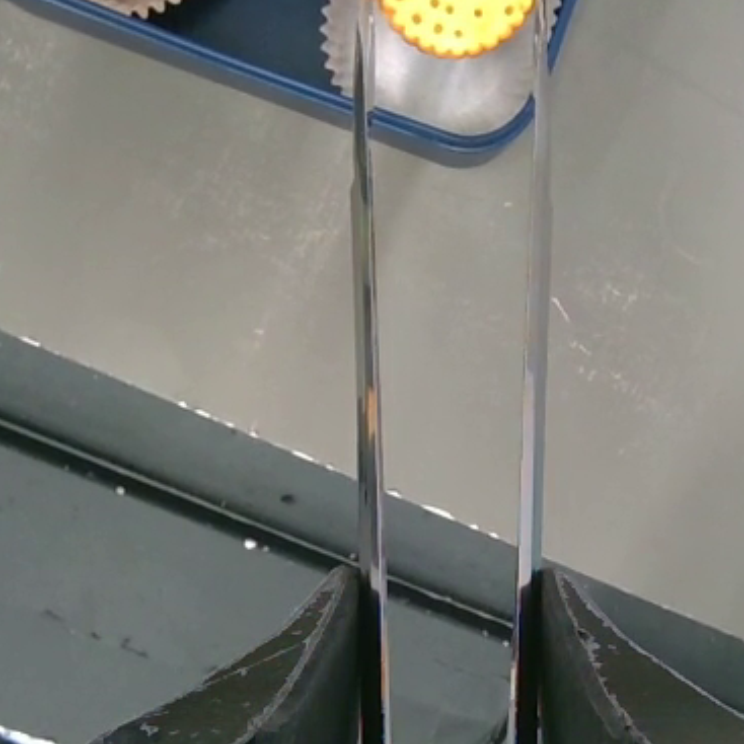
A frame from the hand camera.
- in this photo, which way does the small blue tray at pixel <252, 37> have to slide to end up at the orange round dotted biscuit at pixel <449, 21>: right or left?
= right
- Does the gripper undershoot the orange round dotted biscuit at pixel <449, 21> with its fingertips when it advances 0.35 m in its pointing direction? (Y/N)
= N
